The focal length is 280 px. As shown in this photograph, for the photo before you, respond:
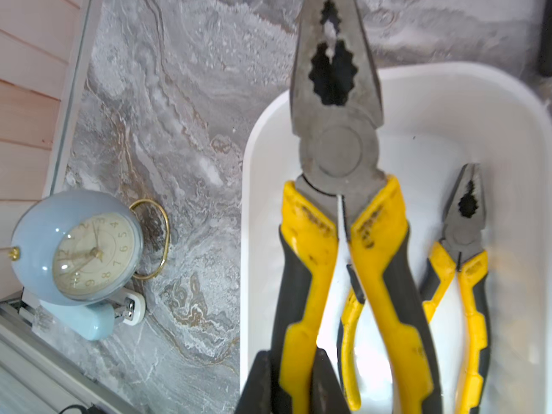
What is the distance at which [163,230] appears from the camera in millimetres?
288

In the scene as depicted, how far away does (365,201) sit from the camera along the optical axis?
7.9 cm

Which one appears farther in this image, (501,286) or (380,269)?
(501,286)

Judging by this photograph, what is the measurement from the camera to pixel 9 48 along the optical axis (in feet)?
1.099

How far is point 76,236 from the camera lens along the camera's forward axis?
0.725 ft

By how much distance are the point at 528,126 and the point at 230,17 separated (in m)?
0.242

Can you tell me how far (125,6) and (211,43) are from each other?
0.115 metres

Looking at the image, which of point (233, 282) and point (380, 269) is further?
point (233, 282)

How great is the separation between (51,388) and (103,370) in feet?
0.274

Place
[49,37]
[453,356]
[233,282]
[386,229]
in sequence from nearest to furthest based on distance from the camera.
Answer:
[386,229] < [453,356] < [233,282] < [49,37]

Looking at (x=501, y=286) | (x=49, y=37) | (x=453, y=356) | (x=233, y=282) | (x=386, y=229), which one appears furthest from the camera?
(x=49, y=37)

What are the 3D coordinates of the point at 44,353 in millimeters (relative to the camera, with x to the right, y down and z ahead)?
(-266, 159, 349)

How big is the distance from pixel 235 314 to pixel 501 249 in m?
0.209

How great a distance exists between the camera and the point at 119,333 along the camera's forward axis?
0.309 meters

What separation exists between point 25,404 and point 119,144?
12.43 inches

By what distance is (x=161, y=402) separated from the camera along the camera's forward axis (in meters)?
0.289

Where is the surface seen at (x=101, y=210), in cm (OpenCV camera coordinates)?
(-12.8, 0.3, 21.9)

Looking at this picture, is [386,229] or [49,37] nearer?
[386,229]

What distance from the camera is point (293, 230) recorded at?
0.270 feet

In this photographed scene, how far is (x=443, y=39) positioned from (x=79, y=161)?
0.368 meters

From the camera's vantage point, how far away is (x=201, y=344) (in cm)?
27.2

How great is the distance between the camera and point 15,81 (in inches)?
13.65

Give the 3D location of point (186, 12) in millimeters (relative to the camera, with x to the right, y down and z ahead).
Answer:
(-84, -173, 277)
